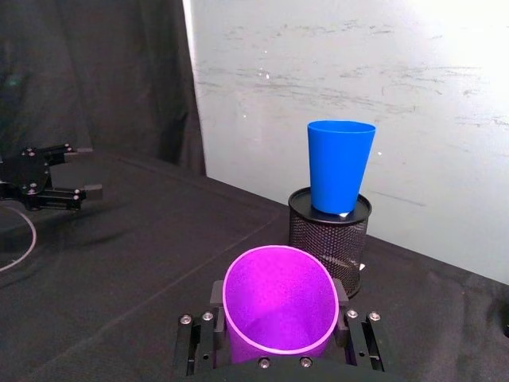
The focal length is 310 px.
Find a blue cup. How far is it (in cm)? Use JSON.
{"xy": [339, 143], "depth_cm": 27.1}
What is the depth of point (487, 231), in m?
0.58
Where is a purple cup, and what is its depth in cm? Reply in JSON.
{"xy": [280, 296], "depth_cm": 17.0}
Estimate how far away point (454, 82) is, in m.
0.55
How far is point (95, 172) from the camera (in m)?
0.69
